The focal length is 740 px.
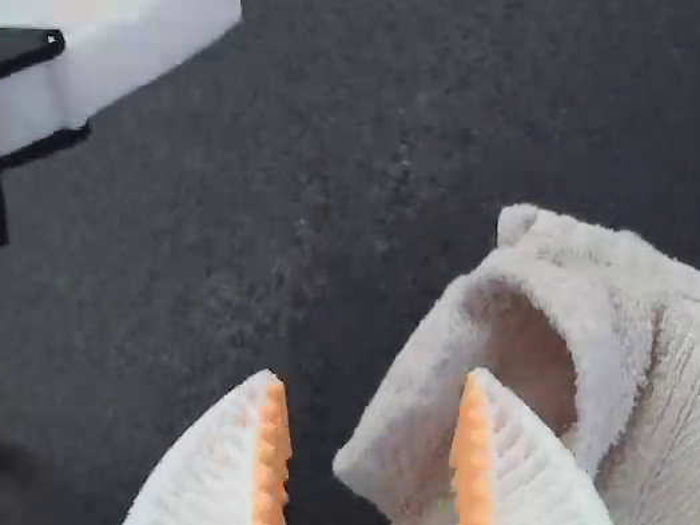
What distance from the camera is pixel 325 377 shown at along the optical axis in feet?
0.824

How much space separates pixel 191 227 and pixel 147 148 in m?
0.056

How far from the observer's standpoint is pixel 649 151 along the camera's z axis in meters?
0.230

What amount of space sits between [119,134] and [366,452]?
229mm

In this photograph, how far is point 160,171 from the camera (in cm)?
31.8

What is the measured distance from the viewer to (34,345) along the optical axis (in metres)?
0.318

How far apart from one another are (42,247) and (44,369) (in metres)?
0.065

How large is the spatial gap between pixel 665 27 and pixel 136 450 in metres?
0.264

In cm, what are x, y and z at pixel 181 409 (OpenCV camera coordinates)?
(-6.5, 5.6, 27.0)

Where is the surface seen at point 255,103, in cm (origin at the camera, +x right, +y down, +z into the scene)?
(-4.0, -6.8, 30.8)

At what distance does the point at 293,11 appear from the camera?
0.319 metres

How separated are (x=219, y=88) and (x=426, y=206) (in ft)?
0.397

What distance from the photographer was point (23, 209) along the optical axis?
0.356 m

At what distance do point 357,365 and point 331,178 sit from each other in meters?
0.075

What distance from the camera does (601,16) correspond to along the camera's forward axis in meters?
0.256

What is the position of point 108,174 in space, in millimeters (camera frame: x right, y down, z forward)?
(-115, -42, 333)

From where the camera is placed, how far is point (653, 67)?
240 mm

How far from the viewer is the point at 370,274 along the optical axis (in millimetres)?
258
